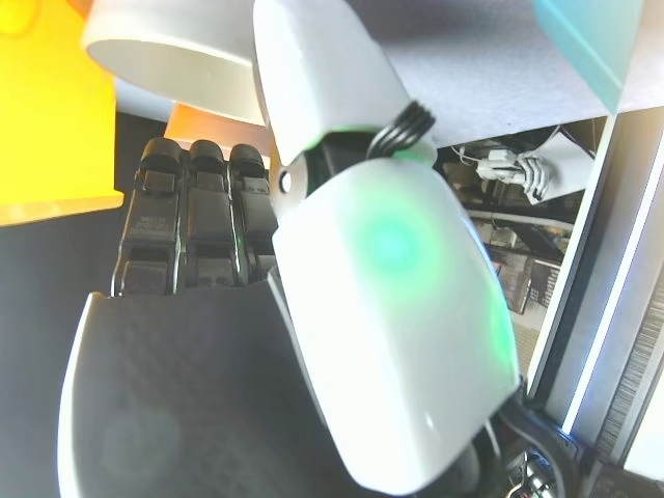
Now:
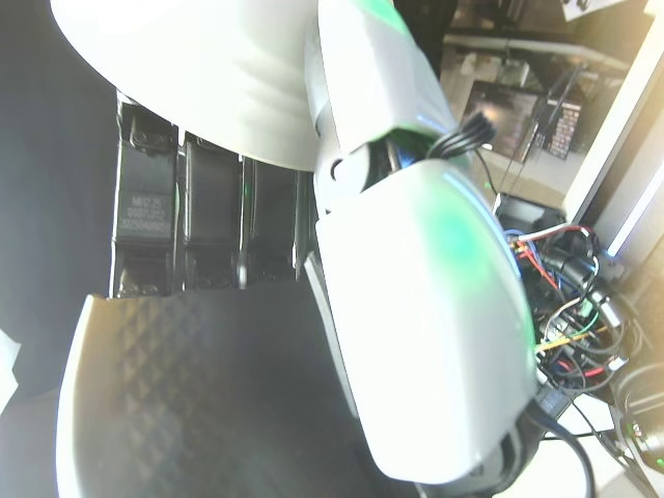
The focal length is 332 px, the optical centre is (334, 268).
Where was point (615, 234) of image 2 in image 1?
[568, 408]
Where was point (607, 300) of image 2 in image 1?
[546, 487]
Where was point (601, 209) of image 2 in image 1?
[550, 384]
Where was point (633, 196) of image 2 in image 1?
[575, 375]
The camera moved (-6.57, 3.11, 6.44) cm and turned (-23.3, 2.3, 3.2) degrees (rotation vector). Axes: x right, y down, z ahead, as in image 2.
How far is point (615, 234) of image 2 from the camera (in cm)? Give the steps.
In image 1: (568, 408)
Lens distortion: too large to triangulate
Estimated depth ~ 40.4 cm
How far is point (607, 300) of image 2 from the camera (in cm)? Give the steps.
In image 1: (546, 487)
Lens distortion: too large to triangulate
Estimated depth ~ 31.3 cm
